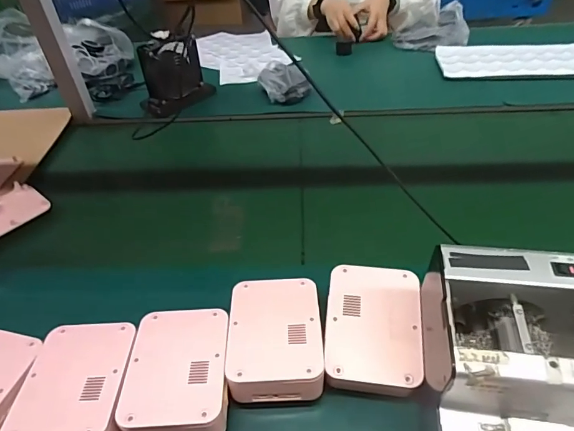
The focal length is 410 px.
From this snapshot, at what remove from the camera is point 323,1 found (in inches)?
44.96

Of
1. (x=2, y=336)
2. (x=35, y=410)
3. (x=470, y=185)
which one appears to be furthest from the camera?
(x=470, y=185)

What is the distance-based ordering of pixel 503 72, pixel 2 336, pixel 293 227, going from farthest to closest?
pixel 503 72, pixel 293 227, pixel 2 336

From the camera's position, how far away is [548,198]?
0.816 meters

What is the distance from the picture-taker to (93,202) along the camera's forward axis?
2.252 feet

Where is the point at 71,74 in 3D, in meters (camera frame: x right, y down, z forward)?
(-0.424, -0.278, 0.799)

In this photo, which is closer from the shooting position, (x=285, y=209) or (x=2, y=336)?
(x=2, y=336)

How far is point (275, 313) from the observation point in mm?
447

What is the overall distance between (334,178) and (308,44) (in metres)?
0.580

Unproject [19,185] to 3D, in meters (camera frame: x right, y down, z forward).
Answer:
(-0.449, -0.051, 0.682)

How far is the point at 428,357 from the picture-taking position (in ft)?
1.335

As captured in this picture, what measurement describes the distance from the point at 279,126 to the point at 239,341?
1.690 feet

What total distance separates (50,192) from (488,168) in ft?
2.635

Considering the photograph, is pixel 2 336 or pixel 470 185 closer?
pixel 2 336

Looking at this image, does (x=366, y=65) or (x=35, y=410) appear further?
(x=366, y=65)

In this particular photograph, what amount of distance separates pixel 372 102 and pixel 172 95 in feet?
1.405

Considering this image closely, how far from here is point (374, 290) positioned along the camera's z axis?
453 mm

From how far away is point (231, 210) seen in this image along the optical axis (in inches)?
25.31

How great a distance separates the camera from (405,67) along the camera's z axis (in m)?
0.966

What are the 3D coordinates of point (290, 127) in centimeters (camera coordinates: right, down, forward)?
(0.7, -17.7, 82.4)

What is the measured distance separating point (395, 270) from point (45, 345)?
39.4 centimetres

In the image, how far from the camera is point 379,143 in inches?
33.40

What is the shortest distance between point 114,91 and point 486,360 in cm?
90.7
